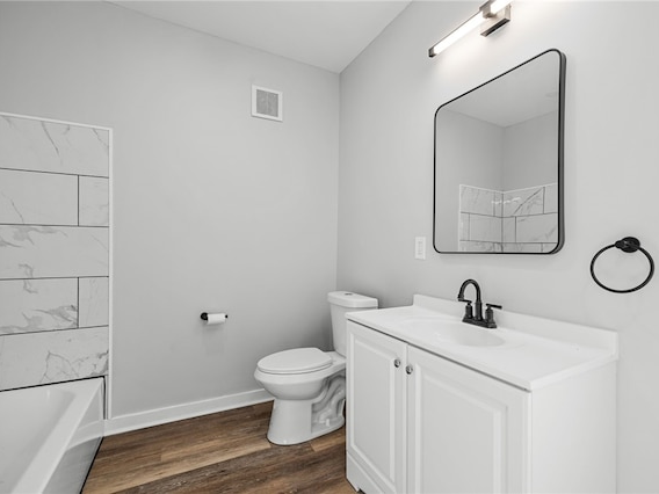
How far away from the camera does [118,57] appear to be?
7.19 ft

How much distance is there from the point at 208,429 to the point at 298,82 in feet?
8.17

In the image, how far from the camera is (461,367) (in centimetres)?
112

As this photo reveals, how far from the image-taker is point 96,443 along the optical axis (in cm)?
199

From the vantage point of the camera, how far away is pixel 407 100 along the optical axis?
82.1 inches

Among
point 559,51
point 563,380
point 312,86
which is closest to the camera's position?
point 563,380

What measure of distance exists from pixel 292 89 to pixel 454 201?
1612 millimetres

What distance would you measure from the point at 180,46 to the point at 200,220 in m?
1.14

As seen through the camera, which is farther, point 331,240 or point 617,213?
point 331,240

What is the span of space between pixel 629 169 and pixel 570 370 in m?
0.67

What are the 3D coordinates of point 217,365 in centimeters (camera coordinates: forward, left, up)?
(247, 77, -82)

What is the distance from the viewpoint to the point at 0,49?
1.94 meters

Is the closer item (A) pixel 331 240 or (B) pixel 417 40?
(B) pixel 417 40

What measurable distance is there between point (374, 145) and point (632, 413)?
190 cm

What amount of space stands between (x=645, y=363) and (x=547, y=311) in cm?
33

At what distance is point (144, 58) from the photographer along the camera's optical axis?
2.26m

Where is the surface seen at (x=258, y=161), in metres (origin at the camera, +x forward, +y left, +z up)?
(2.58, 0.51, 0.62)

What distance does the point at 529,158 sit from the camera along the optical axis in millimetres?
1413

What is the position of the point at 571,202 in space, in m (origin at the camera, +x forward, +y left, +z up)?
(1.27, -0.89, 0.16)

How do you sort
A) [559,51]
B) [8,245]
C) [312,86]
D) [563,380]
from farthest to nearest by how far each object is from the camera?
[312,86], [8,245], [559,51], [563,380]

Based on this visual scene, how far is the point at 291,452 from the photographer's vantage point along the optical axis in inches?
76.8

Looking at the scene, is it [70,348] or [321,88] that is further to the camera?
[321,88]

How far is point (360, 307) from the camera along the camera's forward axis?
7.39 feet
